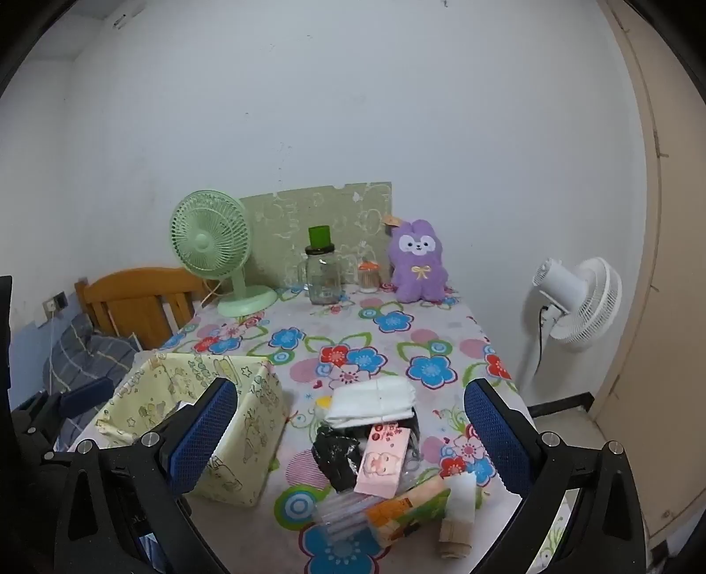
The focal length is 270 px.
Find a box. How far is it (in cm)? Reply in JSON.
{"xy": [234, 477], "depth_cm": 18.3}
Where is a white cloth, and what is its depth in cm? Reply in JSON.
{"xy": [383, 399], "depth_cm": 26.8}
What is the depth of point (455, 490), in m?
0.215
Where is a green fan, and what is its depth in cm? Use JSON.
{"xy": [212, 238], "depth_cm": 53.0}
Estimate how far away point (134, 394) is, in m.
0.257
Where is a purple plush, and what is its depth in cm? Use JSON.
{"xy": [420, 276], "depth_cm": 62.9}
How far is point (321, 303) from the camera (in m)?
0.670
